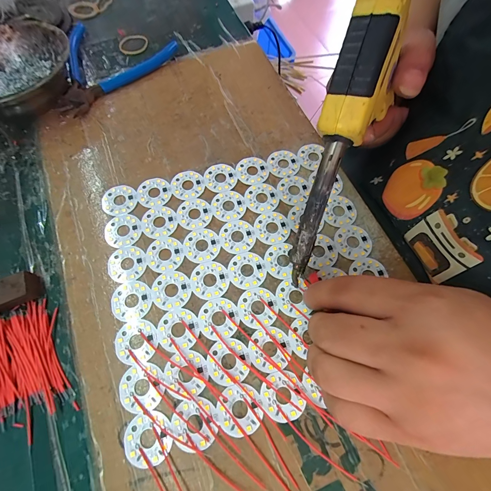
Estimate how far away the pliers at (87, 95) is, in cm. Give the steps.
Opposite edges: (69, 53), (176, 53)
Physical size across the line of sight ≈ 12.2 cm
Size in pixels = 176 - 69 = 107 px
Focal length ≈ 270 px
Depth = focal length × physical size / size in pixels = 270 × 12.2 / 107 = 30.8 cm
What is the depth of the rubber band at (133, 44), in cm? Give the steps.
Opposite edges: (118, 45), (148, 45)
Physical size across the line of sight ≈ 3.6 cm
Size in pixels = 148 - 118 = 30 px
Depth = focal length × physical size / size in pixels = 270 × 3.6 / 30 = 32.4 cm
